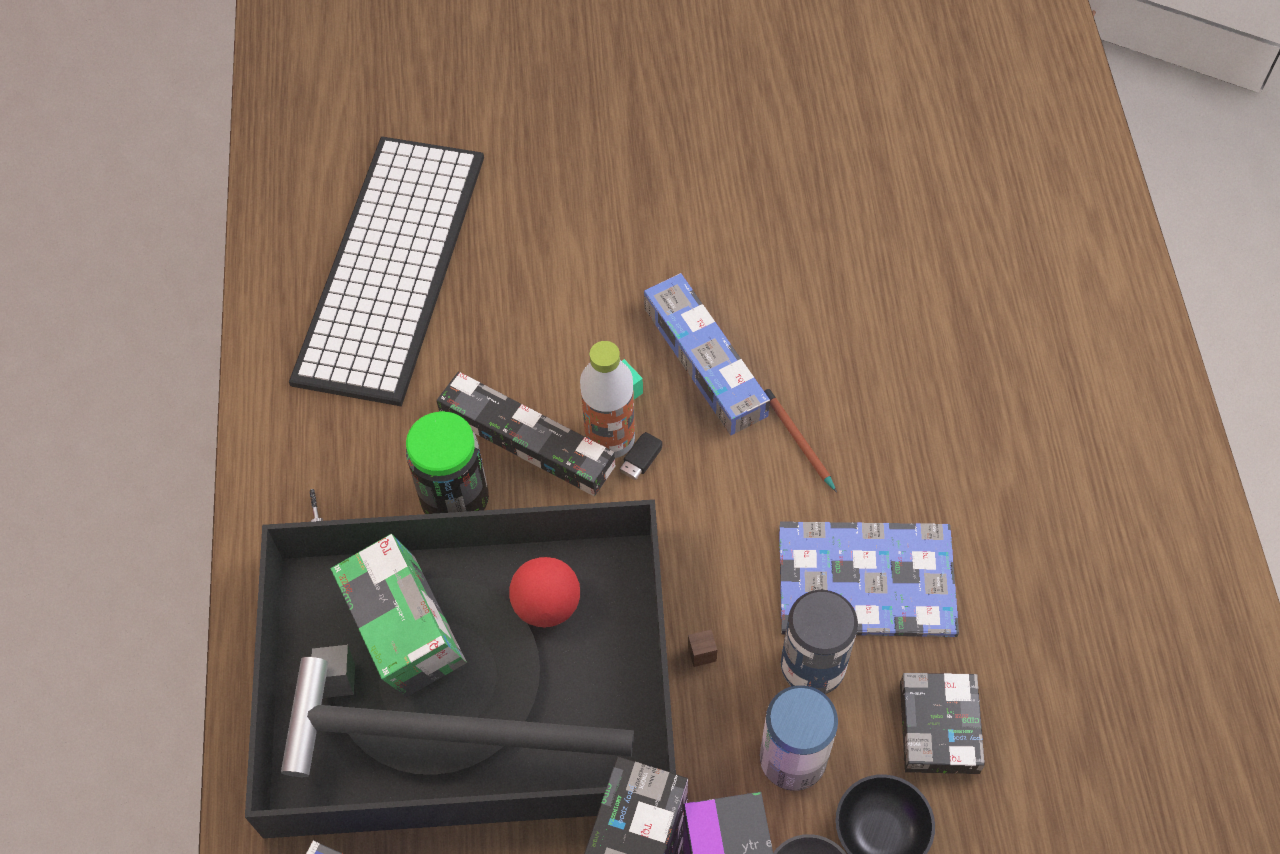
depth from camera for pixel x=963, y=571 164 centimeters
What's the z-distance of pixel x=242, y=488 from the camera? 170 centimeters
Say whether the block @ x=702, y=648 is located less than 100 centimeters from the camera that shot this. no
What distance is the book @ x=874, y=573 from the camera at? 163 centimeters
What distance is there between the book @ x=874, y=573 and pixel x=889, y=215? 47 centimeters
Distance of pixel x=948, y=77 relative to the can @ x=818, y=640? 84 centimeters
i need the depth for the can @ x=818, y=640 147 centimeters
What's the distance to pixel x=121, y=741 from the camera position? 245 centimeters
